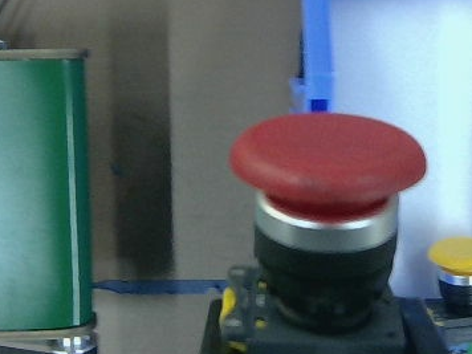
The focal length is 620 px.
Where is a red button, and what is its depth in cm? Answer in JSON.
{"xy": [328, 167], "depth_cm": 12.4}
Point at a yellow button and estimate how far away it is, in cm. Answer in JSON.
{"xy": [463, 256], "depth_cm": 35.3}
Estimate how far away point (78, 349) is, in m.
0.345
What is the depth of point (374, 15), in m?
0.366
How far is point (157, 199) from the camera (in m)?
0.409
